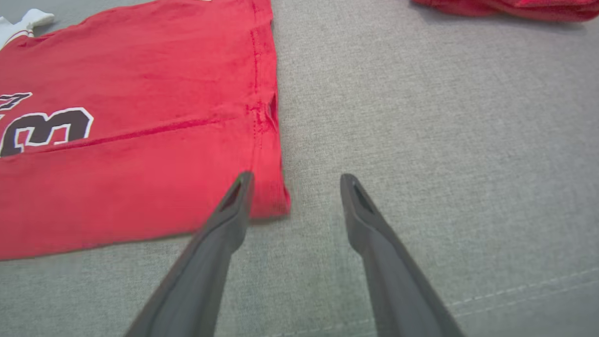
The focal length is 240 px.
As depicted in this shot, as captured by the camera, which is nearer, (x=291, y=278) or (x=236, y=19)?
(x=291, y=278)

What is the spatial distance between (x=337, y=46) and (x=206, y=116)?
0.11 m

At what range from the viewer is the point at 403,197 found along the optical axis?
12.9 cm

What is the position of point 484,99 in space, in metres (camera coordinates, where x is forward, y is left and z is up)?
(0.148, -0.117, 0.044)

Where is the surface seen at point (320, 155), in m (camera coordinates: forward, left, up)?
(0.142, -0.012, 0.008)

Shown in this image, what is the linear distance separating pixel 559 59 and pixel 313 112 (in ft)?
0.58

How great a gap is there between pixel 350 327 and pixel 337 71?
6.02 inches

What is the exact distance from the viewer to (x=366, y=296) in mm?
112

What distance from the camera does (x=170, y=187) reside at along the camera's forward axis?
5.57 inches

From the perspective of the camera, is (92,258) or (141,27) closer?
(92,258)

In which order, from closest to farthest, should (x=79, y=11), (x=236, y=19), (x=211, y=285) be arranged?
(x=211, y=285) < (x=236, y=19) < (x=79, y=11)

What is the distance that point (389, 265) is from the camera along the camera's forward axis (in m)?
0.07

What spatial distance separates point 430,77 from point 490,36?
0.07 metres

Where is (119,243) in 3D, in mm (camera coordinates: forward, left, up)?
(137, 104, -44)

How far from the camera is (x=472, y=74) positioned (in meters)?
0.16

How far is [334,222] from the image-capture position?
12.7 cm

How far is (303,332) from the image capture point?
0.11 m

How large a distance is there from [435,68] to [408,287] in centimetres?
15.7

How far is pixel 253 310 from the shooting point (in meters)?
0.12

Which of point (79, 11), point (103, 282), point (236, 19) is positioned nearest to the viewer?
point (103, 282)

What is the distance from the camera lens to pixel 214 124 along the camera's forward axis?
0.16m

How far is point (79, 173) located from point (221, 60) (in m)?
0.12

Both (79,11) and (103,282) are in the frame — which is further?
(79,11)
